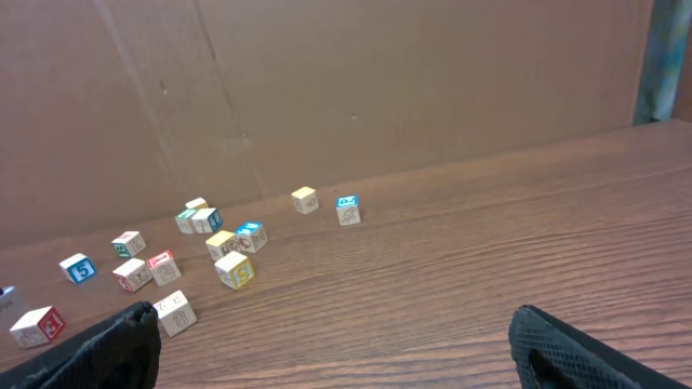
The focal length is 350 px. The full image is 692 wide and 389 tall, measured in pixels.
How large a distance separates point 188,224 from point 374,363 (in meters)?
0.40

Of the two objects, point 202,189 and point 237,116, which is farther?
point 202,189

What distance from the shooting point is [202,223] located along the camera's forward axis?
0.55 metres

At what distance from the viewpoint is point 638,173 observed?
0.45m

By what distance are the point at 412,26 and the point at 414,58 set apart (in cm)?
4.6

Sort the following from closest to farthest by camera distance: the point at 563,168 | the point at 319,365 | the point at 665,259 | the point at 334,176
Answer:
the point at 319,365 → the point at 665,259 → the point at 563,168 → the point at 334,176

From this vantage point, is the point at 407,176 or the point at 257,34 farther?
the point at 407,176

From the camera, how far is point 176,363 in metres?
0.33

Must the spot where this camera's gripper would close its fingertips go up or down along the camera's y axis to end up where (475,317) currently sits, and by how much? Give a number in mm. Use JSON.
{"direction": "down", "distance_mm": 74}

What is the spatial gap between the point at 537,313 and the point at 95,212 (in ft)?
2.57

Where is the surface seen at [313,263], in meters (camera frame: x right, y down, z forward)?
(-0.037, 0.086, 0.431)

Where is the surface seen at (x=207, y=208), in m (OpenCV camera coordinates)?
(-0.238, 0.026, 0.614)

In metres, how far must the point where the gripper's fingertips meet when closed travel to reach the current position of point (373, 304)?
0.27

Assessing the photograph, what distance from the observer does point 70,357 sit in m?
0.07

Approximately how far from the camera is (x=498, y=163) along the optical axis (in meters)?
0.57

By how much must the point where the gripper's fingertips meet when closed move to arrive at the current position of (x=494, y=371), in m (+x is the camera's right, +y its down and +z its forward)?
(0.113, 0.098, 0.164)

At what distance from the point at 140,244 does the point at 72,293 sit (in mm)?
105

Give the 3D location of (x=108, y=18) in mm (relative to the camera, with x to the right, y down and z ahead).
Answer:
(-349, -260, 517)

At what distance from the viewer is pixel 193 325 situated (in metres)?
0.38

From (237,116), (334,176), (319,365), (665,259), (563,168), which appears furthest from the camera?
(334,176)

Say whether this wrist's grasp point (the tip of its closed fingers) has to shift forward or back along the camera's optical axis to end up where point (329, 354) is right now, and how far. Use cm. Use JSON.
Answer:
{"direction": "forward", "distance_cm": 21.0}

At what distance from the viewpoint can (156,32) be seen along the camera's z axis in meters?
0.53

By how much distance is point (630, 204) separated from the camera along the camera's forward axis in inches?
15.74

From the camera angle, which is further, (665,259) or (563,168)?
(563,168)

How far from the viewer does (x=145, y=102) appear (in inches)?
22.53

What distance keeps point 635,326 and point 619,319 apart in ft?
0.03

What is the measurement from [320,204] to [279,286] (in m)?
0.19
